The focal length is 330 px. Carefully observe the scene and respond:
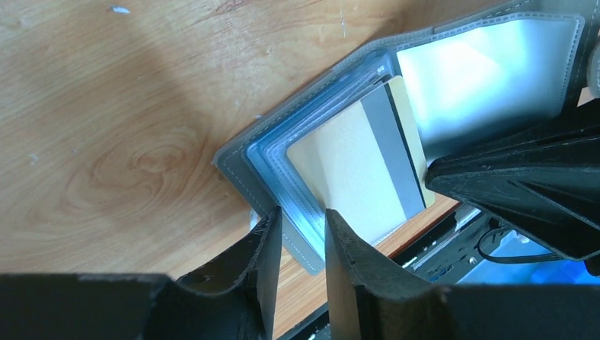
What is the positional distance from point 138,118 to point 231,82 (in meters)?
0.032

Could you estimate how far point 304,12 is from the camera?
0.113 m

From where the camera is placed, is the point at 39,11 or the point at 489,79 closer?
the point at 39,11

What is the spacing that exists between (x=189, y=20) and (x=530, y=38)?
0.430 ft

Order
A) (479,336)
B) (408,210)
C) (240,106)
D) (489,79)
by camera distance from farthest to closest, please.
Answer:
(408,210), (489,79), (240,106), (479,336)

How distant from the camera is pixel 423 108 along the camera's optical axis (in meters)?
0.146

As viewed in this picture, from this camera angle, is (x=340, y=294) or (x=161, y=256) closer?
(x=340, y=294)

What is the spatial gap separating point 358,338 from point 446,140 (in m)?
0.122

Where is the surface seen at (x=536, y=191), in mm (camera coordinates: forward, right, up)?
(142, 104, -10)

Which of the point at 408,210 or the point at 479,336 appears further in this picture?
the point at 408,210

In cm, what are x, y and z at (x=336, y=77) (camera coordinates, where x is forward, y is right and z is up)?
(13.0, 1.4, 3.6)

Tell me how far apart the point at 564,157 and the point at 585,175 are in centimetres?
1.2

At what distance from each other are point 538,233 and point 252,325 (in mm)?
156

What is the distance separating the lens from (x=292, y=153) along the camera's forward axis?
0.430 ft

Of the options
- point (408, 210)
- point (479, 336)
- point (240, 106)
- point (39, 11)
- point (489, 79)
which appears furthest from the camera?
point (408, 210)

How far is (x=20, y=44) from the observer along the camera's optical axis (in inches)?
3.19

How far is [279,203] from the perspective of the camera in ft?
0.472

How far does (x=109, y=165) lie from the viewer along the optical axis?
0.350ft

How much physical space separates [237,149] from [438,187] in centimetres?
10.0

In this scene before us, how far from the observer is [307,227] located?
157mm

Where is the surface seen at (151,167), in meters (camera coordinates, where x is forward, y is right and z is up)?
(0.114, -0.051, 0.001)

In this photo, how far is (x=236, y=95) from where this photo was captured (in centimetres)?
11.7

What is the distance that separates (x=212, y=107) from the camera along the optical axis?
0.375 feet
